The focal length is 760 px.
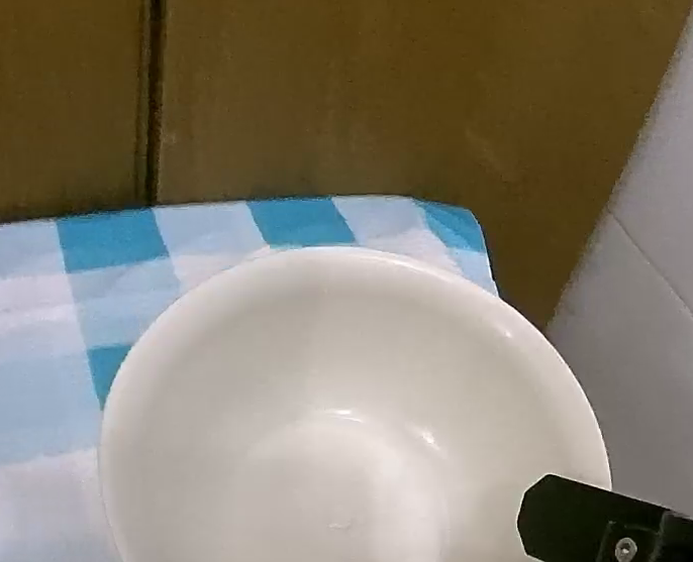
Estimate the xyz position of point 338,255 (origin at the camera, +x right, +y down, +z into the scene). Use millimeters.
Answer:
(-2, -6, 188)

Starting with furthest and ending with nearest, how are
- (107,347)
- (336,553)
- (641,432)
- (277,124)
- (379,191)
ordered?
(641,432)
(379,191)
(277,124)
(107,347)
(336,553)

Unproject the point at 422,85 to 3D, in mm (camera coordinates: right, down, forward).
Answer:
(46, -115, 433)

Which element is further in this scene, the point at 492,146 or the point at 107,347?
the point at 492,146

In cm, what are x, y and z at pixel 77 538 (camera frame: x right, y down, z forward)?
(-9.9, 9.4, 25.4)

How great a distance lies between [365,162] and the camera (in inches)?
17.96

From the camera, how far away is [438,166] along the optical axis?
1.580ft

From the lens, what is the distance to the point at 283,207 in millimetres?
441

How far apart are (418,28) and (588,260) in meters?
0.30

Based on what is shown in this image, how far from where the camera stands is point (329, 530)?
0.18 meters

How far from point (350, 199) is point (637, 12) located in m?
0.23

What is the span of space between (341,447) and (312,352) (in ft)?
0.09

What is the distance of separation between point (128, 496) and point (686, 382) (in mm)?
492

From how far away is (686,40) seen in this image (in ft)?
1.62

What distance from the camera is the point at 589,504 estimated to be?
0.473ft

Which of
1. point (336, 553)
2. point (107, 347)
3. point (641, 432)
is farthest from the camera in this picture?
point (641, 432)

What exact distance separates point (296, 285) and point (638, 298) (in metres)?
0.46

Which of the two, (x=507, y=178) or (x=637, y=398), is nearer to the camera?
(x=507, y=178)

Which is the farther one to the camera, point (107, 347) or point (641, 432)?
point (641, 432)

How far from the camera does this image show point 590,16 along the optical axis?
0.44 metres

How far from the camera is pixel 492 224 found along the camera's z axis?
541 mm

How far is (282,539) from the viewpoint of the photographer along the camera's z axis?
17.3cm

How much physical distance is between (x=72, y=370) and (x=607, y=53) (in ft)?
1.27
